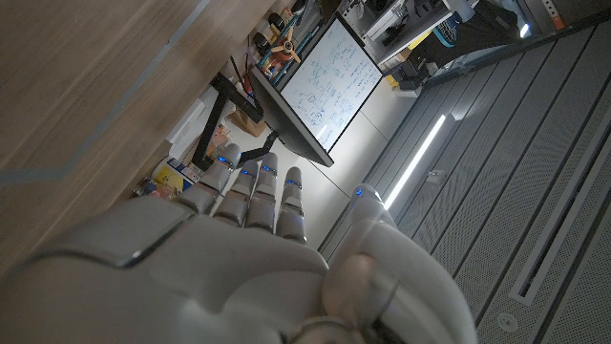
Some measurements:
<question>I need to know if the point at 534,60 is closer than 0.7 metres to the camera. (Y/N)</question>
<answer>N</answer>
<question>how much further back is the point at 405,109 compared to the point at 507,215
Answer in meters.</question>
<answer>1.53</answer>
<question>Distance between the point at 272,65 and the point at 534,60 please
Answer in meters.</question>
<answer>2.29</answer>
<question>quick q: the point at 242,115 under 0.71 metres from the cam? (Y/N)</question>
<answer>N</answer>
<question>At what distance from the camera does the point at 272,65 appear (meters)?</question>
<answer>0.90</answer>
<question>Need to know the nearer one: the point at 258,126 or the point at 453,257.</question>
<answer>point at 453,257</answer>
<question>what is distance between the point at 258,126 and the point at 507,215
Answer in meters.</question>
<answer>1.81</answer>
